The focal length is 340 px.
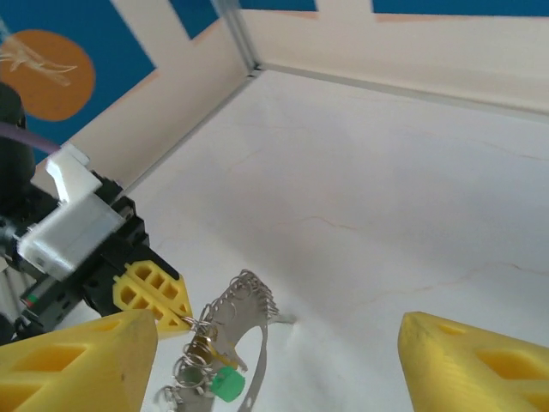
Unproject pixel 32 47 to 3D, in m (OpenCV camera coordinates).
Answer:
(-0.433, -0.285, 0.601)

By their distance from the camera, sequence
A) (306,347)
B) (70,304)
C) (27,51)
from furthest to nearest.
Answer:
(27,51)
(306,347)
(70,304)

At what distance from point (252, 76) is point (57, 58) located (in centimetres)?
45.4

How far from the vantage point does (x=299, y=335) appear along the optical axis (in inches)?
16.28

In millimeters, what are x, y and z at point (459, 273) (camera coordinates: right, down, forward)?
(219, 79, 392)

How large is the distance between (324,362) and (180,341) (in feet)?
0.68

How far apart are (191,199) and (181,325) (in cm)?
42.4

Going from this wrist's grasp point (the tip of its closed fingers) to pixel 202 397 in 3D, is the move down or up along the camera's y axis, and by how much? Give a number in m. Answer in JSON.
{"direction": "down", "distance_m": 0.101}

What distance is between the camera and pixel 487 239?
0.40 m

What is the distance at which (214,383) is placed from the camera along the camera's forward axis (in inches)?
9.28

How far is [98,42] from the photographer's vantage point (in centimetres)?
66.9

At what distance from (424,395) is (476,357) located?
20 mm

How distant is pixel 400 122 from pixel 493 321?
13.66 inches

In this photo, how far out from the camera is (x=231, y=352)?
10.35 inches

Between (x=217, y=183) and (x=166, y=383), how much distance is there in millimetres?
347

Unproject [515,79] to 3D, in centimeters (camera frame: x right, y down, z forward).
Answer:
(36.4, -18.9, 49.9)

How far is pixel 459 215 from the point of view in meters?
0.43

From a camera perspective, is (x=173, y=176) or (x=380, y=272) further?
(x=173, y=176)

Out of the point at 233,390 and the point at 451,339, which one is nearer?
the point at 451,339

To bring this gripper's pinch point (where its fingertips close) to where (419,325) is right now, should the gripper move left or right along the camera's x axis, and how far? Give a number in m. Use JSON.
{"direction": "right", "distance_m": 0.035}

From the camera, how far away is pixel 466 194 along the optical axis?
0.45 m

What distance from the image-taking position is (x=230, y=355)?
0.849ft

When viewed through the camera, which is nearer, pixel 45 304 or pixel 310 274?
pixel 45 304

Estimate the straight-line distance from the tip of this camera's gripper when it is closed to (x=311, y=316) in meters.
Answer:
0.35

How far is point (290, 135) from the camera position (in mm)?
660

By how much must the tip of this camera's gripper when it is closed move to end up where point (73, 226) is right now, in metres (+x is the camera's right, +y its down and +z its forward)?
(-0.109, -0.023, 0.087)

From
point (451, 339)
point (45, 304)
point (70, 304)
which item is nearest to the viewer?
point (451, 339)
